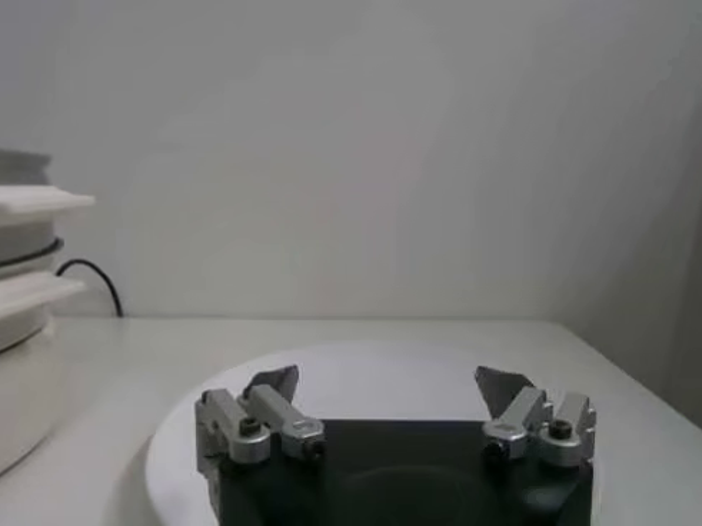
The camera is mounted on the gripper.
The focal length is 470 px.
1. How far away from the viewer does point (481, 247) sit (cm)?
roughly 65.3 centimetres
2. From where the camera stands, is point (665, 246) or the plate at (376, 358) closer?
the plate at (376, 358)
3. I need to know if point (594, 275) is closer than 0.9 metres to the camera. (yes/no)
yes
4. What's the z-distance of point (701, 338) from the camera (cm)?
roughly 68.3 centimetres
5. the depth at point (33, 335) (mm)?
roughly 352 millimetres
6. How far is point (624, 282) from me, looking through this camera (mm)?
roughly 664 millimetres
